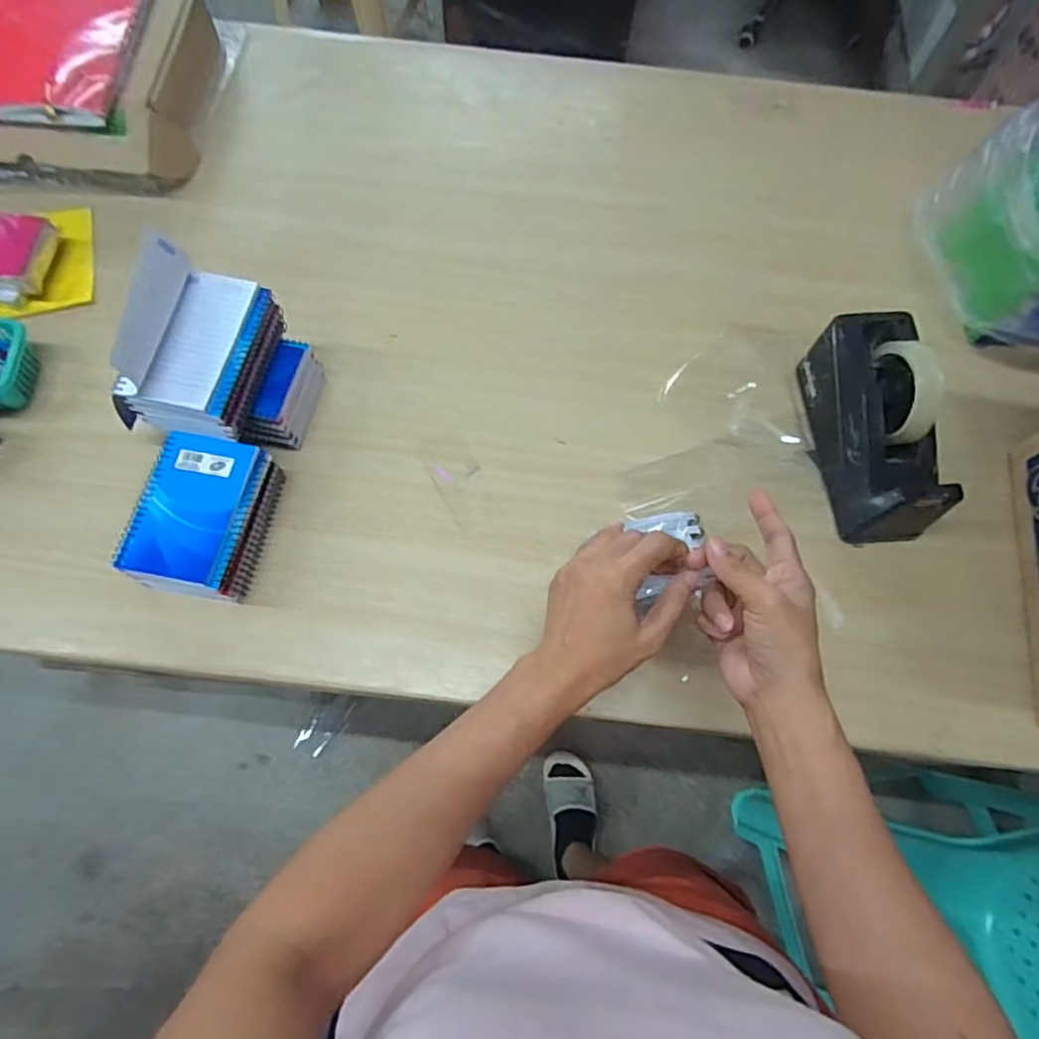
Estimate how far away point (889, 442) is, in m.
0.55
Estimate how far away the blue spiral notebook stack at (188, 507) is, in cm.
55.6
